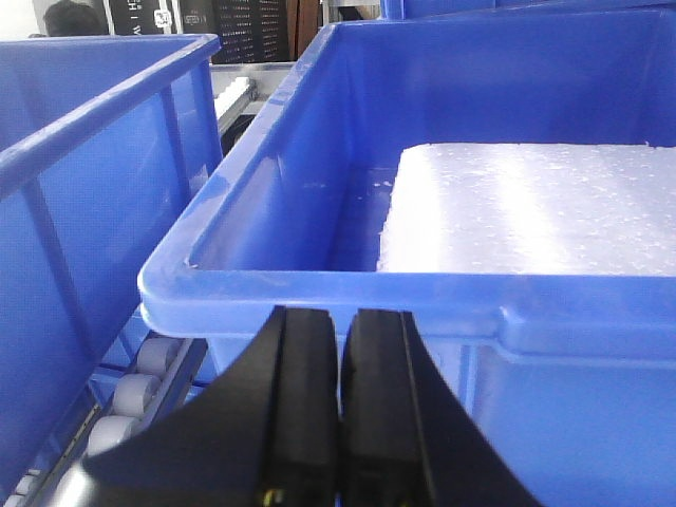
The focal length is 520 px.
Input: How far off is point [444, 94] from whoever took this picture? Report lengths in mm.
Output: 567 millimetres
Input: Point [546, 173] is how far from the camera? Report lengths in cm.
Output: 42.1 centimetres
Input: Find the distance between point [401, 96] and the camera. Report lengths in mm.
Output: 576 millimetres
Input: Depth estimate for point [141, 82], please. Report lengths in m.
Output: 0.406 metres
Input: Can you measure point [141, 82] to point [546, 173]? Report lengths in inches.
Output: 12.9 inches
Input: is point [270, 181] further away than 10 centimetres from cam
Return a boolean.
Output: true
